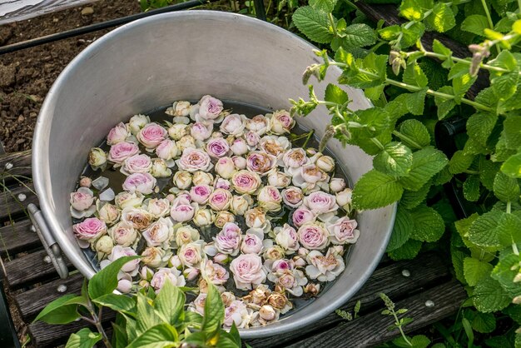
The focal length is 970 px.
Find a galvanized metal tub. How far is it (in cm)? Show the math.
Location: (187, 76)
Edges: (57, 78), (394, 208)
Apparent size = √((394 − 57)² + (208 − 78)²) = 361 px
True size ≈ 51.9 cm
Distance from the camera = focal length × true size / apparent size = 970 × 51.9 / 361 = 139.5 cm
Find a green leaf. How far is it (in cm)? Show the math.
Location: (212, 311)
Edges: (210, 336), (214, 285)
Apparent size = √((214 − 210)² + (336 − 285)²) = 51 px
True size ≈ 5.4 cm
Distance from the camera = focal length × true size / apparent size = 970 × 5.4 / 51 = 102.7 cm
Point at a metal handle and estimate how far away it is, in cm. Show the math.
Location: (47, 241)
Edges: (30, 203), (66, 277)
Apparent size = √((66 − 30)² + (277 − 203)²) = 82 px
True size ≈ 10.3 cm
Distance from the camera = focal length × true size / apparent size = 970 × 10.3 / 82 = 121.8 cm
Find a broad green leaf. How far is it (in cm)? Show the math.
Location: (376, 191)
Edges: (353, 196), (401, 186)
Apparent size = √((401 − 353)² + (196 − 186)²) = 49 px
True size ≈ 6.3 cm
Distance from the camera = focal length × true size / apparent size = 970 × 6.3 / 49 = 124.7 cm
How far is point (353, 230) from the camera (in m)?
1.359
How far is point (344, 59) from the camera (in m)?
1.172
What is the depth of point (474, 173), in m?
1.306
